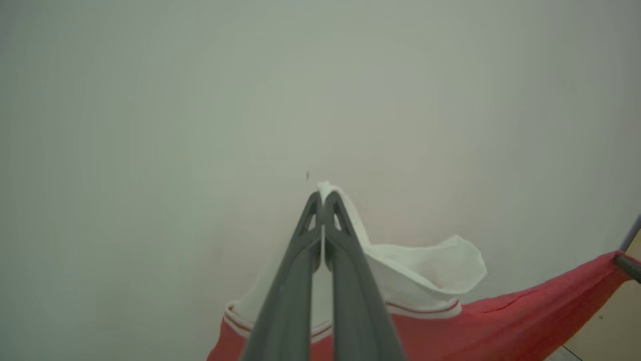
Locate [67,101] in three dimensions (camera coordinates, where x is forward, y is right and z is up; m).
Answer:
(0.168, -0.180, 0.052)

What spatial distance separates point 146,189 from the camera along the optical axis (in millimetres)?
206

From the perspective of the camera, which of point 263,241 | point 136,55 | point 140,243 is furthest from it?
point 263,241

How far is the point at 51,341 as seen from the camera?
21.4 cm

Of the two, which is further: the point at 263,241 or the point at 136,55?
the point at 263,241

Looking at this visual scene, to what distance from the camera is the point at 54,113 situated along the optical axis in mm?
168

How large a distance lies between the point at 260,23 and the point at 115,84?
12.0 cm

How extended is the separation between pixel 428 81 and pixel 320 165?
0.20m

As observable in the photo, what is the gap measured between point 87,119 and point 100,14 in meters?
0.07

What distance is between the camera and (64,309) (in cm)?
21.1

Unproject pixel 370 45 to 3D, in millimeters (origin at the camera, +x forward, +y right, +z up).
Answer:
(289, 64, 152)

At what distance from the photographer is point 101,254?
0.21 m

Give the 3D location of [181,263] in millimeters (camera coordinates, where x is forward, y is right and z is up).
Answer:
(237, -132, -88)

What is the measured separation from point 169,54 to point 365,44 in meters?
0.21

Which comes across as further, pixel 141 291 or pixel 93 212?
pixel 141 291

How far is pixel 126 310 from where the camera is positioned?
232 mm

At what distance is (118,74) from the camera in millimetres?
175

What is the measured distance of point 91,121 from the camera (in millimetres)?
177

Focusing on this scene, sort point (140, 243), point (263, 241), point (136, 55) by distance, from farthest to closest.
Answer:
point (263, 241), point (140, 243), point (136, 55)

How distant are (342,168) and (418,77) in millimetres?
170

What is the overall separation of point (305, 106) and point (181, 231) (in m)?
0.17

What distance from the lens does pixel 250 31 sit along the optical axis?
0.20m

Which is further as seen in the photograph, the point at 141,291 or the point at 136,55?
the point at 141,291
